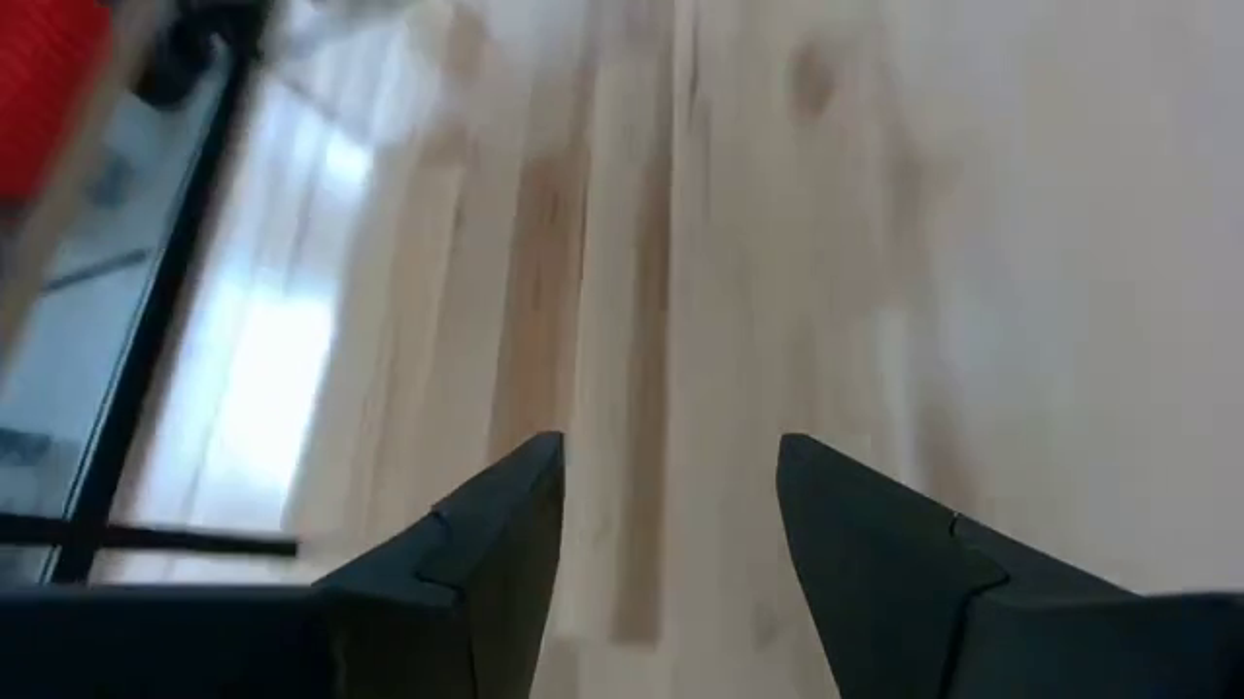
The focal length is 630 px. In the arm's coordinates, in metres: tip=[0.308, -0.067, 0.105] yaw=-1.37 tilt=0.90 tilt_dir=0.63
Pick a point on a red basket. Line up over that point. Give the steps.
Red basket: pixel (53, 65)
Going straight down, the gripper lands at: (828, 552)
Offset right in the picture: about -0.235 m
Offset up in the picture: about 0.175 m
Picture right, in the arm's axes = (cos(yaw), sin(yaw)) = (cos(-1.37), sin(-1.37)) = (0.199, -0.980)
Picture up, in the arm's axes = (-sin(yaw), cos(yaw)) = (0.980, 0.199)
Move = offset right * picture right + offset up * picture up = -0.235 * (0.199, -0.980) + 0.175 * (0.980, 0.199) = (0.125, 0.265) m
Target = tip + move = (0.308, -0.067) + (0.125, 0.265) = (0.433, 0.198) m
Distance to move = sqrt(0.125^2 + 0.265^2) = 0.293 m
Lined up before the move (within 0.02 m)? 0.293 >= 0.02, so no
